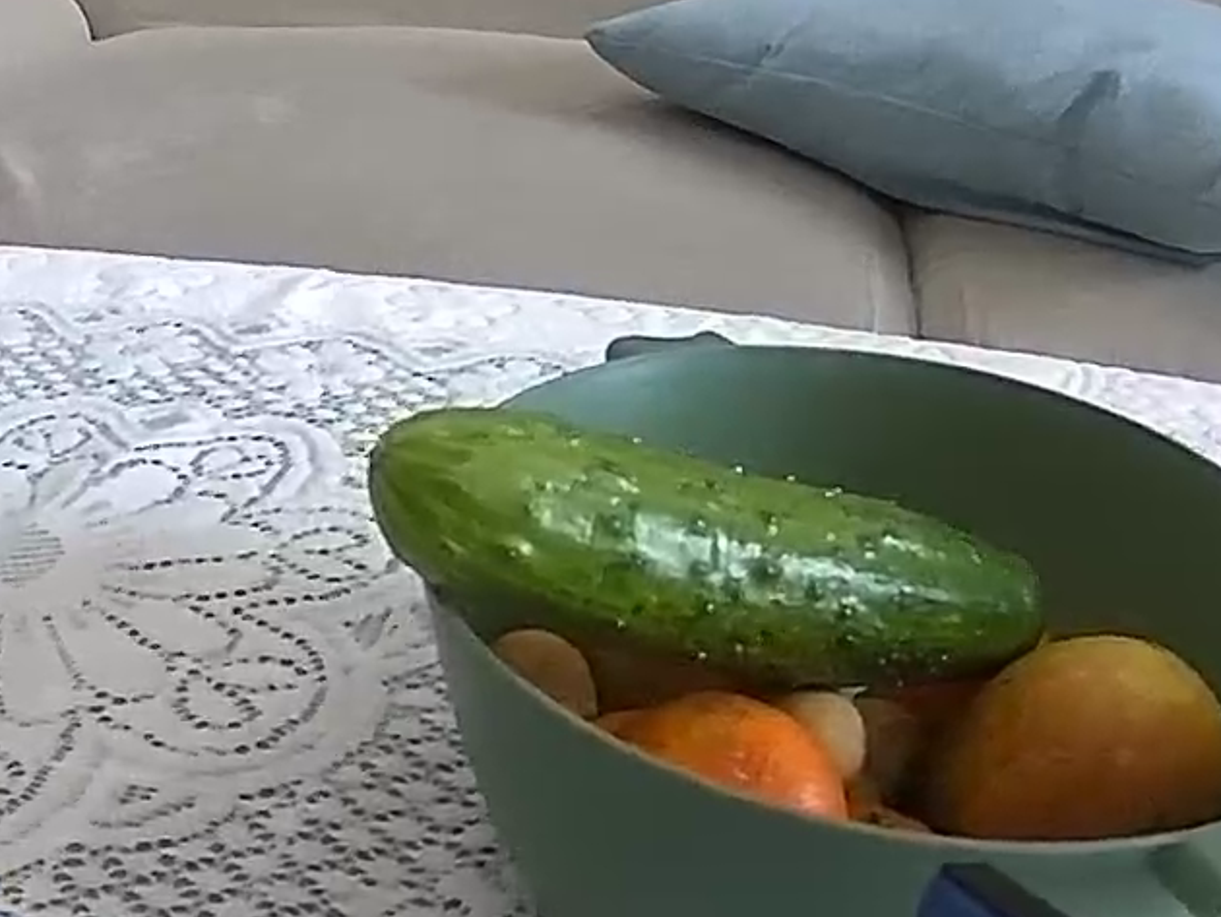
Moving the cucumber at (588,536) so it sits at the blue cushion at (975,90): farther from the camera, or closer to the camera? farther
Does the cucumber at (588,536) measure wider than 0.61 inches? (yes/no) yes
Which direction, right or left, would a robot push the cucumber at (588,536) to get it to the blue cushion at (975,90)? right
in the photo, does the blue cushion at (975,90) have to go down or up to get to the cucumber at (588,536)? down
